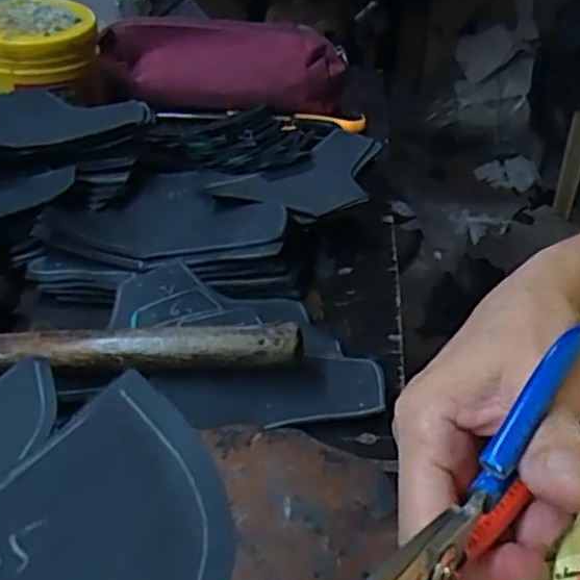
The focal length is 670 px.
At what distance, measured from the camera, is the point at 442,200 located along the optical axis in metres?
1.897

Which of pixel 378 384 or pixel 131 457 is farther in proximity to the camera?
pixel 378 384

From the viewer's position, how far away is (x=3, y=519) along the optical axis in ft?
0.522

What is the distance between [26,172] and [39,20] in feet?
0.598

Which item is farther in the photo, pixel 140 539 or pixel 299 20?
pixel 299 20

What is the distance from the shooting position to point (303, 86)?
602 millimetres

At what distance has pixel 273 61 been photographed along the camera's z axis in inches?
22.83

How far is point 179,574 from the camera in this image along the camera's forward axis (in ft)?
0.515

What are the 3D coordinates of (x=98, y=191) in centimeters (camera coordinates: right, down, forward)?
(-12.6, -6.6, 45.1)

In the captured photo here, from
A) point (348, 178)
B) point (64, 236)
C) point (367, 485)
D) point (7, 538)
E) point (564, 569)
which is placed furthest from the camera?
point (348, 178)

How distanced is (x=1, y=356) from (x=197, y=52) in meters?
0.358

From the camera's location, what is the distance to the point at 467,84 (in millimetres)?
1850

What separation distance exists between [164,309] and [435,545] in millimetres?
244

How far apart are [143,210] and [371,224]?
15.8 centimetres

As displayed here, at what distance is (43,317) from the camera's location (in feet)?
1.352

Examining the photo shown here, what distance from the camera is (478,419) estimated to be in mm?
237

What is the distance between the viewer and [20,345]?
0.356m

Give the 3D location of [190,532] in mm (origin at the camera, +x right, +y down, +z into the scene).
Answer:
(-23, 56, 164)

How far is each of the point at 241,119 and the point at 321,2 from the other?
110.2cm

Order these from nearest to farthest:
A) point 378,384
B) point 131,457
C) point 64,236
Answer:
point 131,457, point 378,384, point 64,236

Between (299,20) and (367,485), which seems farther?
(299,20)

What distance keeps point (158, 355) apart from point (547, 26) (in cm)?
164.1

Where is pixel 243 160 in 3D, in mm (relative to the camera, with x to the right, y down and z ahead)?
(-35, -96, 496)
